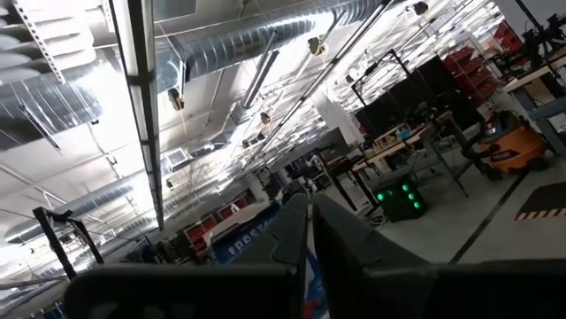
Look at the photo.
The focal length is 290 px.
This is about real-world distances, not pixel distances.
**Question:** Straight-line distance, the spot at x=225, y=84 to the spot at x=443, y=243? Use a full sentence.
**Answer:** The distance separating the spot at x=225, y=84 and the spot at x=443, y=243 is roughly 357.2 centimetres.

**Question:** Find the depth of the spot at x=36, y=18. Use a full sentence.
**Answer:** Looking through the camera, the spot at x=36, y=18 is about 163.5 centimetres away.

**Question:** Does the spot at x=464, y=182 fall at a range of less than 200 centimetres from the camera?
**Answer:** nope

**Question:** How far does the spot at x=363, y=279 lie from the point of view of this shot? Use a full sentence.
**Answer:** Measured from the camera, the spot at x=363, y=279 is 6.2 centimetres away.

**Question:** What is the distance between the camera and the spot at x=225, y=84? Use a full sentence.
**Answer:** The estimated depth of the spot at x=225, y=84 from the camera is 448.1 centimetres.

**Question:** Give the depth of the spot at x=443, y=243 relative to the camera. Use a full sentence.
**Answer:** The spot at x=443, y=243 lies at roughly 249.7 centimetres from the camera.

